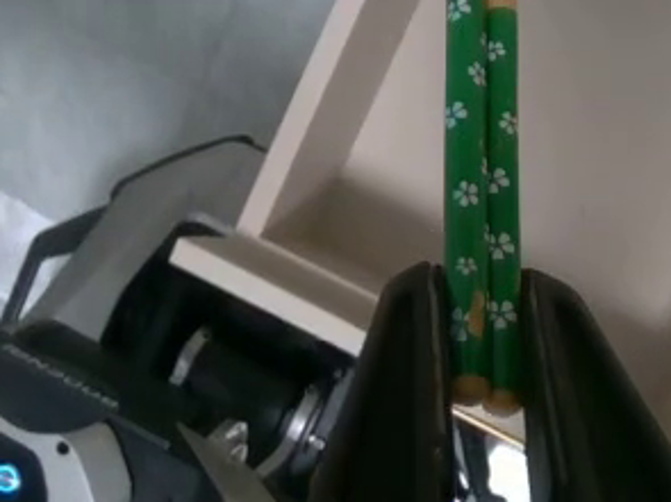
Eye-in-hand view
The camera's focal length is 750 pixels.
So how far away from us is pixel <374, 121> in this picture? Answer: 62.2 cm
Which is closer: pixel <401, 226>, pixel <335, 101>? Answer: Pixel <335, 101>
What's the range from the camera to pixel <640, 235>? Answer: 57.5 cm
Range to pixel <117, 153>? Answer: 108.2 cm
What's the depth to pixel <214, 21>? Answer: 102.2 cm
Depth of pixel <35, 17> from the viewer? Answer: 109.5 cm
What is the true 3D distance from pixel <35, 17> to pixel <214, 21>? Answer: 26.1 cm
